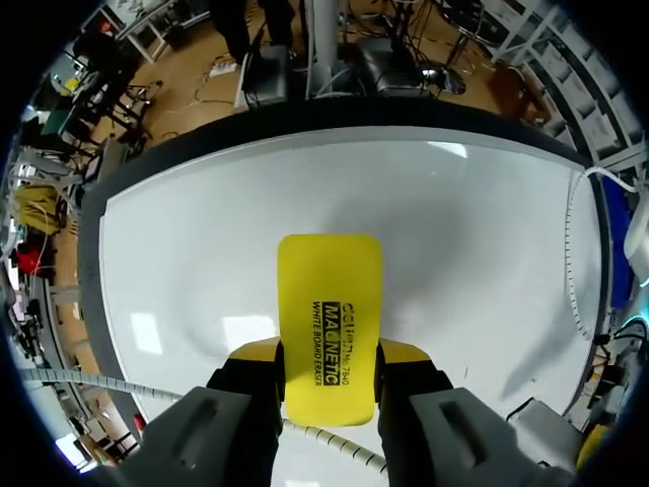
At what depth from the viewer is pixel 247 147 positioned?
0.553ft

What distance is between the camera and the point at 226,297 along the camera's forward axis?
0.163 meters

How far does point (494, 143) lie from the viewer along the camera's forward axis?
0.162 meters

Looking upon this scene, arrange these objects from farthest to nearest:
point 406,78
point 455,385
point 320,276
point 406,78 > point 455,385 > point 320,276

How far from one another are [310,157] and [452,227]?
0.134m

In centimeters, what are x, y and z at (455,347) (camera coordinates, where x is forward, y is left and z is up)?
(15.6, -11.5, -9.0)

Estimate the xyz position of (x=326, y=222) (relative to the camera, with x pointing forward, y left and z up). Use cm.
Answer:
(16.4, 0.3, 2.0)

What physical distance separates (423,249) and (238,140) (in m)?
0.191

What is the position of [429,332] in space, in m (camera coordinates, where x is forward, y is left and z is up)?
(0.157, -0.084, -0.071)

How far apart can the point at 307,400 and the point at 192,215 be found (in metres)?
0.178

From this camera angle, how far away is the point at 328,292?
3.57 inches

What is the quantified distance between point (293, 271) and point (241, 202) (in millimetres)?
107

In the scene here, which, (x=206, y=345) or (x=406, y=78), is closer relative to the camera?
(x=206, y=345)

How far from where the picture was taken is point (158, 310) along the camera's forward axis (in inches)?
6.46

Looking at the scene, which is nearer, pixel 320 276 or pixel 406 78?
pixel 320 276

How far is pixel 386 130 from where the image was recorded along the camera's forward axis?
16.5 centimetres

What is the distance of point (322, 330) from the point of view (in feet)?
0.293

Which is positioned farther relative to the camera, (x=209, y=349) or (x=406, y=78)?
(x=406, y=78)

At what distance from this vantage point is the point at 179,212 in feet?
0.552

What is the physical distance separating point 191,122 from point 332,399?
1.571 meters

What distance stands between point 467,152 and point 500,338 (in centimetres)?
19.1

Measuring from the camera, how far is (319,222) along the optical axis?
0.538 ft

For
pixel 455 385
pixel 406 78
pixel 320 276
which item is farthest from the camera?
pixel 406 78
